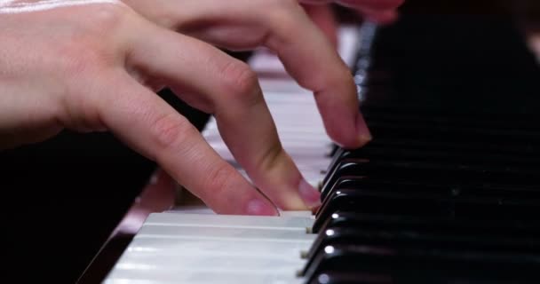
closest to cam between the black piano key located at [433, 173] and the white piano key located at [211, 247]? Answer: It looks like the white piano key is nearer.
